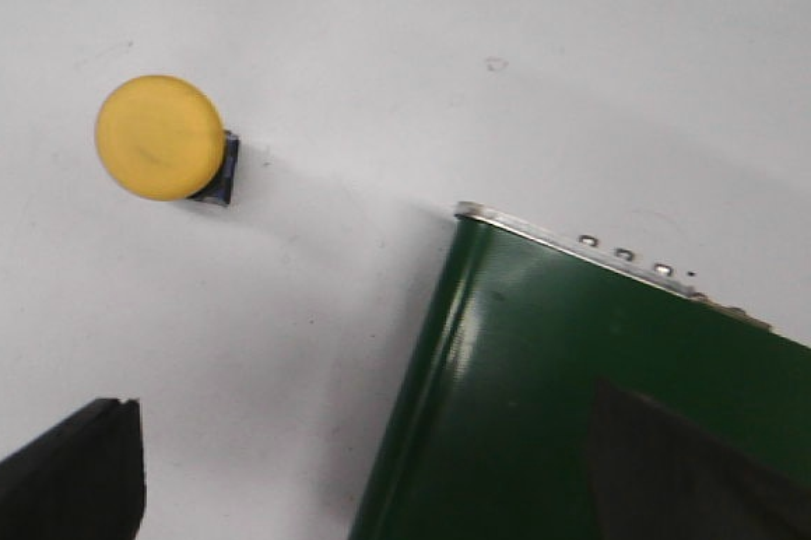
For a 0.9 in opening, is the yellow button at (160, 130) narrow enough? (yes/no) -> no
